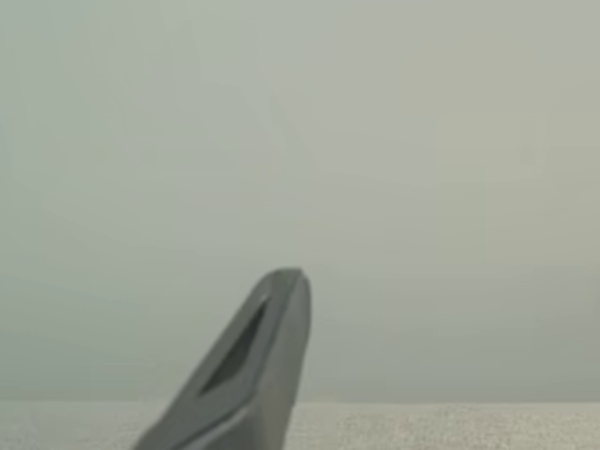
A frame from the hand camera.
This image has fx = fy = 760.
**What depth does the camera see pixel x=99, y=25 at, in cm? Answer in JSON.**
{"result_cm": 67.1}

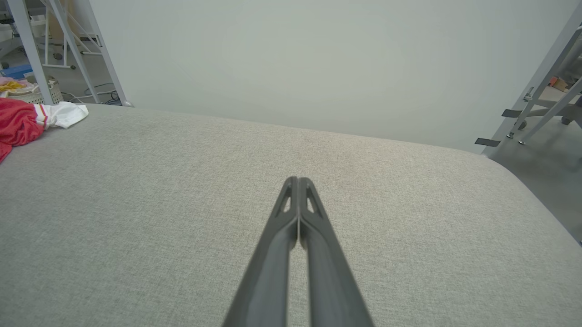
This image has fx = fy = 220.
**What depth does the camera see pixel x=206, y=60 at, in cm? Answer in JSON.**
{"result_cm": 63.8}

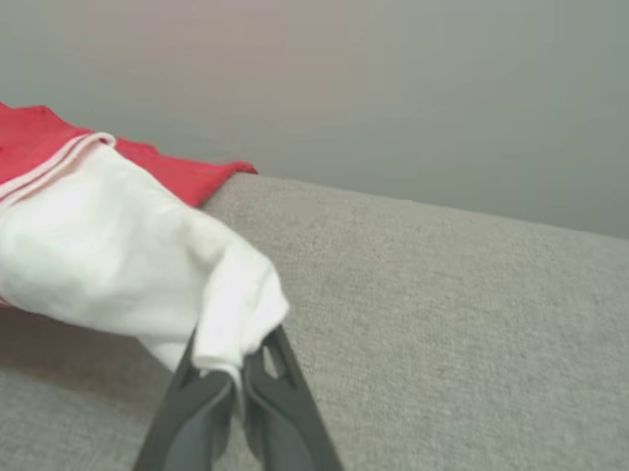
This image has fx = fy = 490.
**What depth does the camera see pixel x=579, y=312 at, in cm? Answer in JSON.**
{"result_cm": 27.1}

